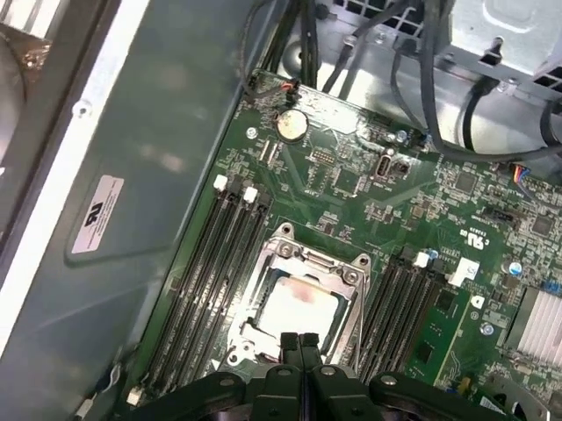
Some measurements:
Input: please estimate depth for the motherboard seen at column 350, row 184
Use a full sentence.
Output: Measured from the camera, the motherboard seen at column 350, row 184 is 23.5 centimetres away.
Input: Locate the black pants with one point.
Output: I can't see the black pants here.
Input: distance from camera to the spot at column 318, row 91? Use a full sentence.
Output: Looking through the camera, the spot at column 318, row 91 is about 23.6 centimetres away.
